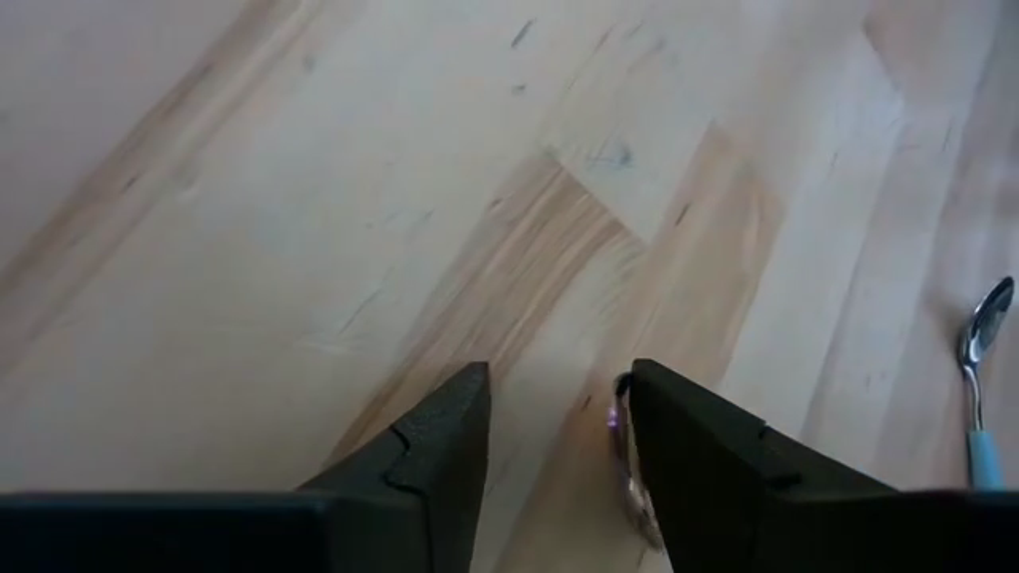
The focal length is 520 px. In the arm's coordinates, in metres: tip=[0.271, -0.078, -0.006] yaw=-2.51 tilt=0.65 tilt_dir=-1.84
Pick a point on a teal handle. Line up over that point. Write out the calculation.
Teal handle: pixel (984, 467)
Going straight down, the gripper lands at: (549, 379)
Gap right in the picture: about 0.218 m
Gap up in the picture: about -0.052 m
Picture right, in the arm's axes = (cos(yaw), sin(yaw)) = (cos(-2.51), sin(-2.51)) = (-0.807, -0.590)
Picture up, in the arm's axes = (-sin(yaw), cos(yaw)) = (0.590, -0.807)
Move = gap right * picture right + gap up * picture up = 0.218 * (-0.807, -0.590) + (-0.052) * (0.590, -0.807) = (-0.207, -0.087) m
New position = tip + move = (0.271, -0.078) + (-0.207, -0.087) = (0.064, -0.165) m
Length of the move = sqrt((-0.207)^2 + (-0.087)^2) = 0.225 m
Lined up before the move (within 0.02 m)? 0.225 >= 0.02, so no
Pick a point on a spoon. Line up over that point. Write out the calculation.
Spoon: pixel (978, 335)
Going straight down, the gripper lands at: (549, 379)
Gap right in the picture: about 0.218 m
Gap up in the picture: about 0.003 m
Picture right, in the arm's axes = (cos(yaw), sin(yaw)) = (cos(-2.51), sin(-2.51)) = (-0.807, -0.590)
Picture up, in the arm's axes = (-sin(yaw), cos(yaw)) = (0.590, -0.807)
Move = gap right * picture right + gap up * picture up = 0.218 * (-0.807, -0.590) + 0.003 * (0.590, -0.807) = (-0.174, -0.131) m
New position = tip + move = (0.271, -0.078) + (-0.174, -0.131) = (0.097, -0.209) m
Length of the move = sqrt((-0.174)^2 + (-0.131)^2) = 0.218 m
Lined up before the move (within 0.02 m)? 0.218 >= 0.02, so no
